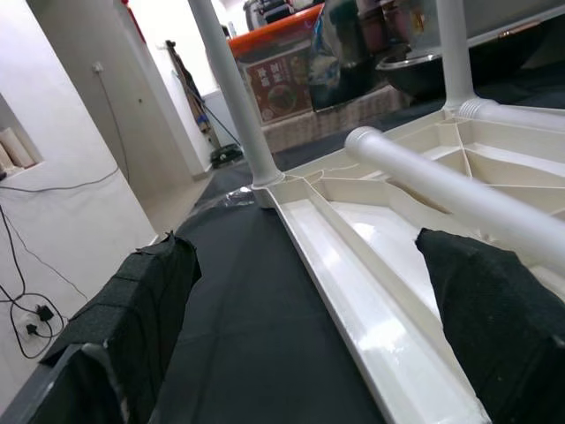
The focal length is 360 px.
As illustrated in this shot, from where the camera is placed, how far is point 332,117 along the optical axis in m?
1.111

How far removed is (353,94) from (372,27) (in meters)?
0.211

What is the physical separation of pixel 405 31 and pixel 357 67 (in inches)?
6.81

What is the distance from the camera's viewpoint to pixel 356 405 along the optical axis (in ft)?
0.665

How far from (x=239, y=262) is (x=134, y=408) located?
1.142ft

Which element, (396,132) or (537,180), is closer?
(537,180)

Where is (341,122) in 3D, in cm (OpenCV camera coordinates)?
(17.4, -27.7, 111.5)

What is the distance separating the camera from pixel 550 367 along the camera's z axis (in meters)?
0.059

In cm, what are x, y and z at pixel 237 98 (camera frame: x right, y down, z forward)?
(-6.6, -15.6, 49.6)

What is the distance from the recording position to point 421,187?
32.7 cm

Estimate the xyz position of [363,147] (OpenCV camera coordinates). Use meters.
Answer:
(0.093, -0.077, 0.430)

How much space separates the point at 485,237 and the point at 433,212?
0.056 meters

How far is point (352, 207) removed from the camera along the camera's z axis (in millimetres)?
420

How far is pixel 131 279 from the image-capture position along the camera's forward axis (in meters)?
0.073

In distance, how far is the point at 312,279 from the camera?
1.045 feet

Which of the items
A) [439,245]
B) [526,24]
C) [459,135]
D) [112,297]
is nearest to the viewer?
[112,297]

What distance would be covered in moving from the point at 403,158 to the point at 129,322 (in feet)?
1.109

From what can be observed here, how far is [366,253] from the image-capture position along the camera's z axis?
312 millimetres

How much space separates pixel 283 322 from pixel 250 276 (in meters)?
0.096

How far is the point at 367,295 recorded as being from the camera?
0.278 m

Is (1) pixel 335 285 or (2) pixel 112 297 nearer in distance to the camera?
(2) pixel 112 297

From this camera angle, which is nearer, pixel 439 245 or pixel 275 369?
pixel 439 245

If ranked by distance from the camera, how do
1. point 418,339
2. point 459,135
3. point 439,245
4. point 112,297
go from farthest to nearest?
point 459,135
point 418,339
point 439,245
point 112,297
